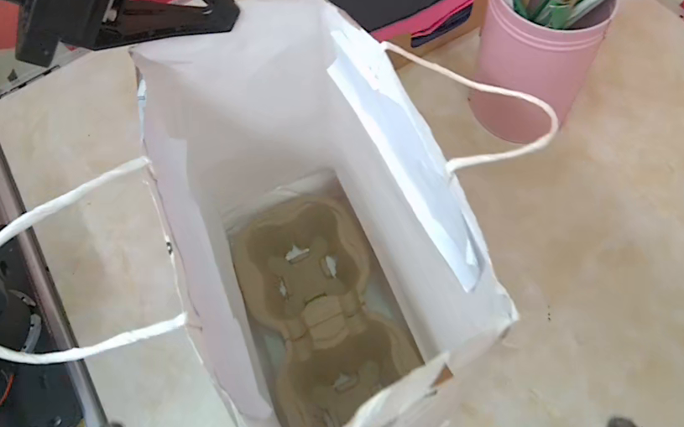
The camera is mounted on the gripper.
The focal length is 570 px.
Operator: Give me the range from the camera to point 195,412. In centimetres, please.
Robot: I'd say 48.9 cm.
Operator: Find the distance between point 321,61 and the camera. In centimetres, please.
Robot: I'd estimate 34.9 cm.
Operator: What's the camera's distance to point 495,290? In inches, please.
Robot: 9.7 in.
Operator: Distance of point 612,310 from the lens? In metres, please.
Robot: Estimated at 0.497 m.
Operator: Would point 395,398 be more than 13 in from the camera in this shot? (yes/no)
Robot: No.
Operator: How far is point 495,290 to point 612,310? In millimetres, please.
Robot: 305 mm
